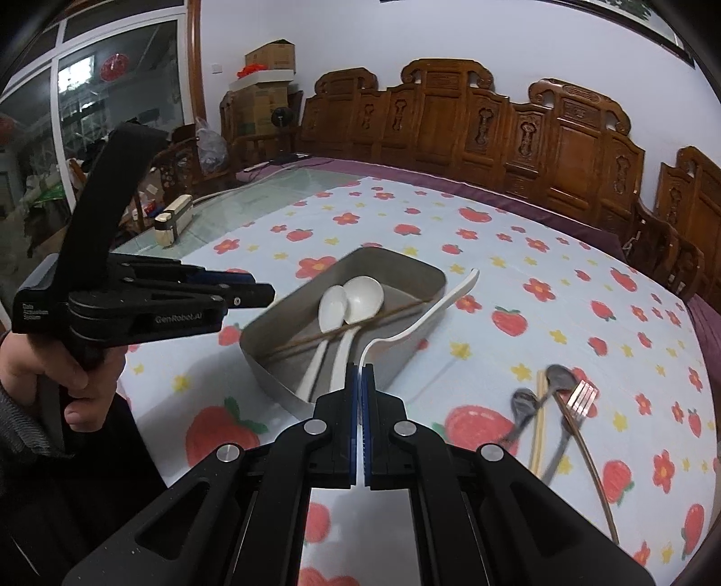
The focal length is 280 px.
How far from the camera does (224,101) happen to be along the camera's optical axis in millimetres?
1460

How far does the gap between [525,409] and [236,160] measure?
1.977m

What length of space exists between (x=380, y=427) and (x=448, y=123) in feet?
4.874

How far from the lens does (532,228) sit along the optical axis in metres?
0.532

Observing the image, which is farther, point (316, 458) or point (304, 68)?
point (304, 68)

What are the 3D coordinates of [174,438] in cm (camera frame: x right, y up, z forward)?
(-17.7, -12.9, 20.0)

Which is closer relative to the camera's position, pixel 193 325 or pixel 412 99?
pixel 193 325

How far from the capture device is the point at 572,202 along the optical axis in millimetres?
891

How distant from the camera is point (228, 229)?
1.818 ft

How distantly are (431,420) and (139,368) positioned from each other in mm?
342

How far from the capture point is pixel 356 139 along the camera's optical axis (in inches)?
58.98

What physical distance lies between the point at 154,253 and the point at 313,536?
63.6 centimetres

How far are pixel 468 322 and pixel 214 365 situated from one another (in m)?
0.297

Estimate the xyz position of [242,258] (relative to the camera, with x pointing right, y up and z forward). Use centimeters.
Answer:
(-20.2, 7.9, 44.6)

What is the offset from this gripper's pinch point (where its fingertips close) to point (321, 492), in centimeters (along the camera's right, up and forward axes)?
(-3.0, -10.8, 4.7)

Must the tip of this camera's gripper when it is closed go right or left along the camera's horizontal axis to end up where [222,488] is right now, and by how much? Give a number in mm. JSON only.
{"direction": "left", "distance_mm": 35}

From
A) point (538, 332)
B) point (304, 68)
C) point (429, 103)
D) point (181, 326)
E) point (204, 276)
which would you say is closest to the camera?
point (181, 326)

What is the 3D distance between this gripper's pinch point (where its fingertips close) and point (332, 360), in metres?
0.149

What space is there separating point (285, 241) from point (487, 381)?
40.2 cm

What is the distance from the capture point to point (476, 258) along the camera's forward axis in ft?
1.397

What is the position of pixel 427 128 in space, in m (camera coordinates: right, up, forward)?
(0.357, 0.917, 1.213)

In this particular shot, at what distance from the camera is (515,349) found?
278 mm

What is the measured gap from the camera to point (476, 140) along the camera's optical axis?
1084mm

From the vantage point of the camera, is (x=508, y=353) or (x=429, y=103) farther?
(x=429, y=103)

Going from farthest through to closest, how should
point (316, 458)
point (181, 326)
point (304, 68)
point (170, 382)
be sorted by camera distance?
point (304, 68) → point (170, 382) → point (181, 326) → point (316, 458)

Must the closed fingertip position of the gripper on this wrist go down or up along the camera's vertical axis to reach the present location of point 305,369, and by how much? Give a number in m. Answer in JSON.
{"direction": "down", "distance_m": 0.029}

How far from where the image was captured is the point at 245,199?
0.706m
